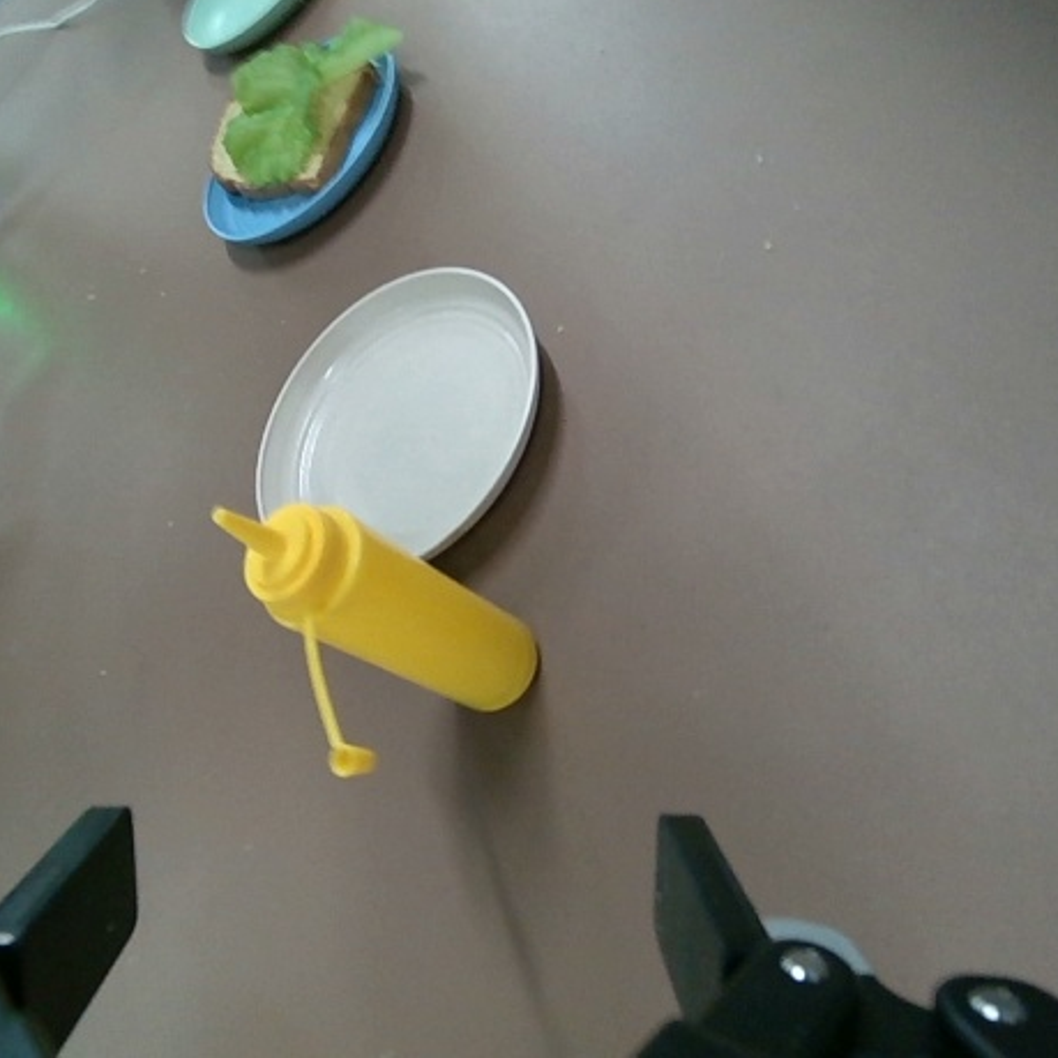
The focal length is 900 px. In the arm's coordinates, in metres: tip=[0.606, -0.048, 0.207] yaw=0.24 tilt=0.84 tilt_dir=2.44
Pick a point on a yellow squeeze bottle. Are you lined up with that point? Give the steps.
Yellow squeeze bottle: at (330, 579)
Going straight down, the gripper lands at: (752, 920)
Offset right in the image ≈ -0.094 m
Offset up in the image ≈ 0.108 m
Image right, in the arm's axes = (cos(yaw), sin(yaw)) = (cos(0.24), sin(0.24)) = (0.971, 0.238)
Image up, in the arm's axes = (-sin(yaw), cos(yaw)) = (-0.238, 0.971)
Move = offset right × image right + offset up × image up = -0.094 × (0.971, 0.238) + 0.108 × (-0.238, 0.971) = (-0.117, 0.082) m
New position = tip + move = (0.606, -0.048) + (-0.117, 0.082) = (0.489, 0.034) m
Distance to move = √((-0.117)² + 0.082²) = 0.143 m
Lined up (within 0.02 m)? 0.143 ≥ 0.02, so no
